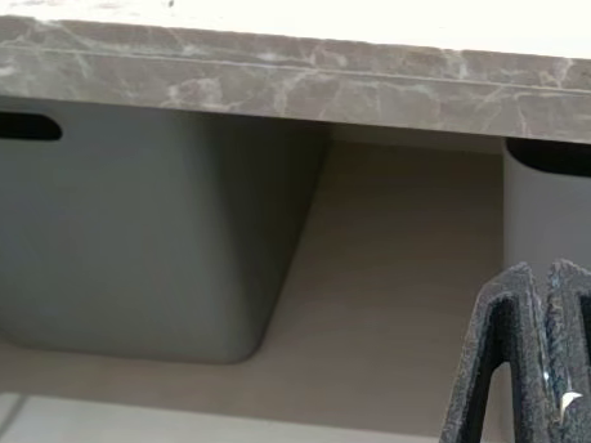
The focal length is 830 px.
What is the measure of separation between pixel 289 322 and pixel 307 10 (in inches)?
18.00

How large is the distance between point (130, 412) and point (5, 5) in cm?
42.3

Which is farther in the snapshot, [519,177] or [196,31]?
[519,177]

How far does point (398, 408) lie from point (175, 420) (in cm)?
17.8

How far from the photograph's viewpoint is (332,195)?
86.4 cm

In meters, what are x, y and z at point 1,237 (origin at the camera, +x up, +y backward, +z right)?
(-0.015, -0.654, -0.203)

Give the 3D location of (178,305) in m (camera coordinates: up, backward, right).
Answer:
(-0.067, -0.677, -0.088)

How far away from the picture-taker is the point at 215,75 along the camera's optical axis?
0.333 m

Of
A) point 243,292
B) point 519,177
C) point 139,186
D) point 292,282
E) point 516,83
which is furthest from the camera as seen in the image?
point 292,282

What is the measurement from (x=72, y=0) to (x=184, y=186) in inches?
9.50

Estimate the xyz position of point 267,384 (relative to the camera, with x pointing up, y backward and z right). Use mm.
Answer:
(-136, -703, -22)

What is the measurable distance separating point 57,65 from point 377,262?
47.8 cm

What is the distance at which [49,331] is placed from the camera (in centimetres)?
73.8

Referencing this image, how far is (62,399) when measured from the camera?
72.0 centimetres

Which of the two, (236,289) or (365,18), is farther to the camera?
(236,289)

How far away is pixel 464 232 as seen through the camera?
0.805 metres

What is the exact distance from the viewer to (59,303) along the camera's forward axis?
703 millimetres

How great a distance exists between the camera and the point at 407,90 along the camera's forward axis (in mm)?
311

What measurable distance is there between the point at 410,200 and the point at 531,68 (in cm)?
56.1

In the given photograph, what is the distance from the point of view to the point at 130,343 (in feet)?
2.384

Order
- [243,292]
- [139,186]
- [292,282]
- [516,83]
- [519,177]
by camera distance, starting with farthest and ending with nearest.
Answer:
1. [292,282]
2. [243,292]
3. [139,186]
4. [519,177]
5. [516,83]

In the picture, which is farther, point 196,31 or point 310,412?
point 310,412

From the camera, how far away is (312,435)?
2.164 ft
